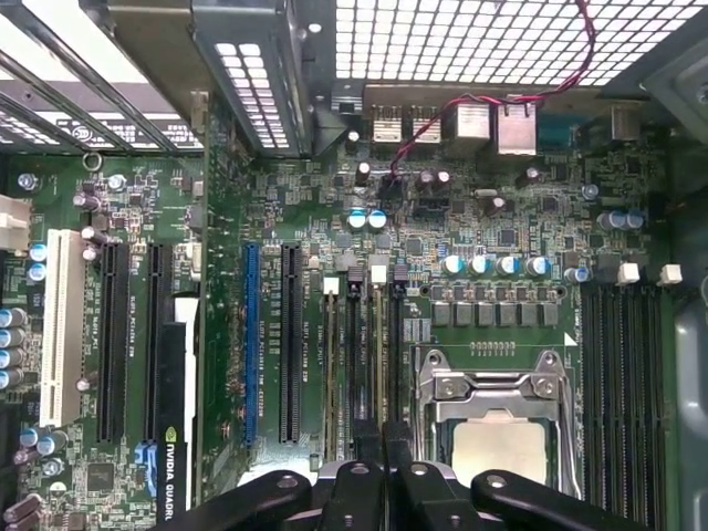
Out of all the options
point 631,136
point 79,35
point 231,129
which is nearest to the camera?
point 79,35

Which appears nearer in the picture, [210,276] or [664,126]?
[210,276]

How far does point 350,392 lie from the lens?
0.667ft

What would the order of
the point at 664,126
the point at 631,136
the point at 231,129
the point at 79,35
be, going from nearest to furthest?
the point at 79,35, the point at 231,129, the point at 631,136, the point at 664,126

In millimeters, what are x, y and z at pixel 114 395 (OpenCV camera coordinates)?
(-108, 56, 197)

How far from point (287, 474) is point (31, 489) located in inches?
6.65

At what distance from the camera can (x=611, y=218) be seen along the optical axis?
206 mm

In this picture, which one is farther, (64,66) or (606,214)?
(606,214)

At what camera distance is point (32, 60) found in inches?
5.00

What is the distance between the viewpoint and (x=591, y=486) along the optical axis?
0.671ft

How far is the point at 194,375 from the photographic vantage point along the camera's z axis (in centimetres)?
13.5

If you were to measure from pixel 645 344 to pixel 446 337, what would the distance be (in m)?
0.097

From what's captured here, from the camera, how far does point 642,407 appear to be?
0.675 ft

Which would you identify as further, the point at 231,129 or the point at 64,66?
the point at 231,129

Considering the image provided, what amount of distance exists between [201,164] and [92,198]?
52mm

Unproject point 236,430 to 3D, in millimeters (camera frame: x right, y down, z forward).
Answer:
(-47, 64, 176)

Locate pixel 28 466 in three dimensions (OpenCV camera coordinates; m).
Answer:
(-0.148, 0.089, 0.198)

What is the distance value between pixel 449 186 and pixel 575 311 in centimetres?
8.6

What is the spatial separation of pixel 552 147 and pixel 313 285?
13.6 centimetres

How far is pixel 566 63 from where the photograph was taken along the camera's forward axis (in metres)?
0.162

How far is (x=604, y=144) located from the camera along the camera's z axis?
0.198 meters

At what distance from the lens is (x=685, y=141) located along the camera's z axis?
0.207 metres

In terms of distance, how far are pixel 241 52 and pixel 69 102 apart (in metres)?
0.079
